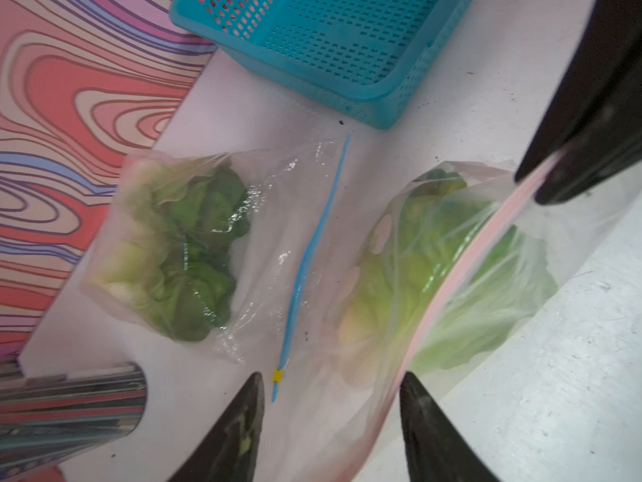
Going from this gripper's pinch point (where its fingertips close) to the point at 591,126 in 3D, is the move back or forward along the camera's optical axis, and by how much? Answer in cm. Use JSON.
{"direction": "back", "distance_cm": 3.3}

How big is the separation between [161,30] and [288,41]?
0.211 meters

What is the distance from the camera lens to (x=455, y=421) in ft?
0.759

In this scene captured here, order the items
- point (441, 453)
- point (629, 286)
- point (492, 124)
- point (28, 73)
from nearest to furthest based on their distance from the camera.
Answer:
point (441, 453)
point (629, 286)
point (492, 124)
point (28, 73)

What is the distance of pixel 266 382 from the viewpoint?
303mm

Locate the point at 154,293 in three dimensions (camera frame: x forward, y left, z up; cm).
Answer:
(27.1, 16.3, -4.8)

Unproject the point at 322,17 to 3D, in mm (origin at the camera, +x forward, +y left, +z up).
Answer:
(393, -3, 308)

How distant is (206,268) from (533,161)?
297mm

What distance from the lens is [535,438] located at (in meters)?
0.209

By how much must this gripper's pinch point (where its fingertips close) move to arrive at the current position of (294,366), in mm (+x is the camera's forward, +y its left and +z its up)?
(199, 32, -78)

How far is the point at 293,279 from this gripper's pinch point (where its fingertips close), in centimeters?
22.5

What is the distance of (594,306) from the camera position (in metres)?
0.213

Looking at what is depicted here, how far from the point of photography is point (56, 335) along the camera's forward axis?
453 millimetres

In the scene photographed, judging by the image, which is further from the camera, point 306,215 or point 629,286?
point 306,215

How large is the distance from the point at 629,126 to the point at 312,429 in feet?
1.002

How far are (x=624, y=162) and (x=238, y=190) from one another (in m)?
0.321

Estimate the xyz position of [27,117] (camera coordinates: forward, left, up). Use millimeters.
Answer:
(379, 401, 158)

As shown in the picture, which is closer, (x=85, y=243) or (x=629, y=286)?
(x=629, y=286)

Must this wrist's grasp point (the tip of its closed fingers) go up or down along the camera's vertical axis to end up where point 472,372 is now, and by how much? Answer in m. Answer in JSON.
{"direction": "down", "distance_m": 0.059}

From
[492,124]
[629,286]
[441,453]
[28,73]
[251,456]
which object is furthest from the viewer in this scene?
[28,73]

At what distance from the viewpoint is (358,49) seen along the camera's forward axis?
356mm

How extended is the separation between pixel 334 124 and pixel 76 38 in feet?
1.230

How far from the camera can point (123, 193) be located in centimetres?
33.2

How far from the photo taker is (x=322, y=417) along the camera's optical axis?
273mm

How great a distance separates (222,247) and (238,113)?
0.209 metres

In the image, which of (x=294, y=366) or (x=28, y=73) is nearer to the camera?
(x=294, y=366)

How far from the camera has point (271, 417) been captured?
0.958 ft
